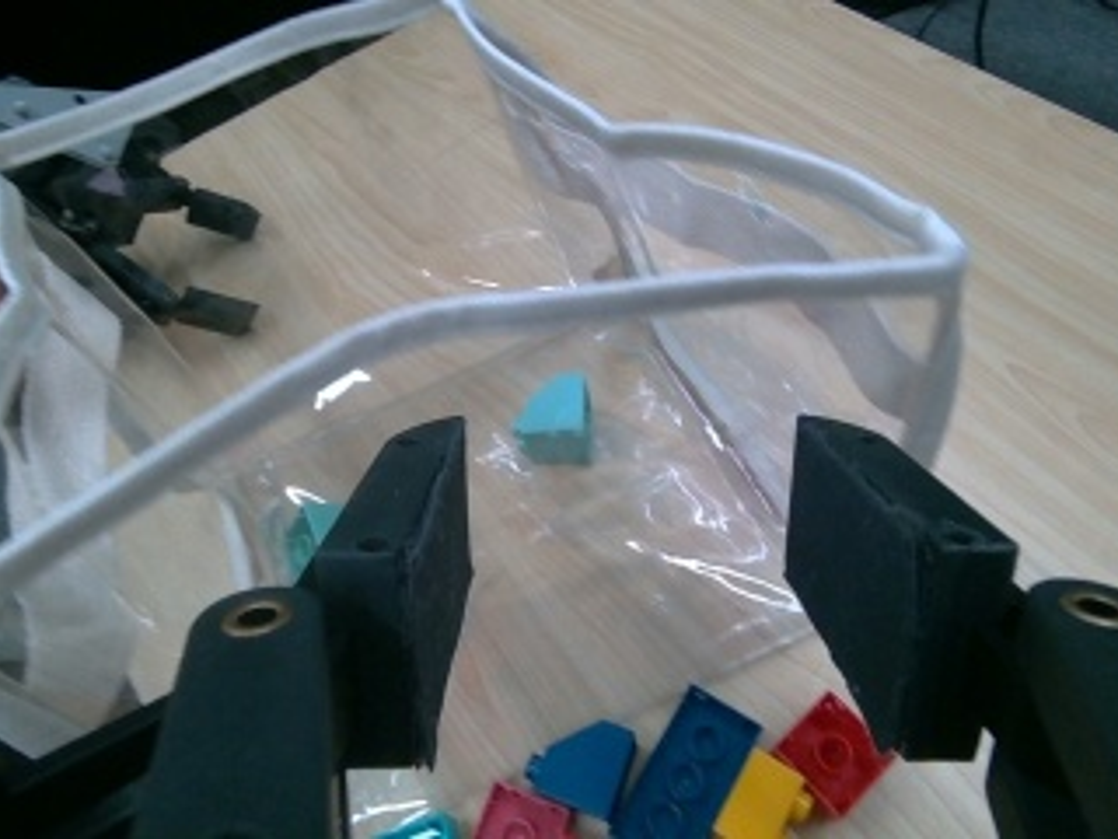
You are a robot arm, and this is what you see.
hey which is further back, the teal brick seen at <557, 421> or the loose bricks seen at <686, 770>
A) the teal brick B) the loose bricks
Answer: A
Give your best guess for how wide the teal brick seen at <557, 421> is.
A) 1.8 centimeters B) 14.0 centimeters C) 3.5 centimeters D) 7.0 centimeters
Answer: C
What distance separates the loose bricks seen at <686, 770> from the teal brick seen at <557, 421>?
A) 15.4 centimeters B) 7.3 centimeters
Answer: A
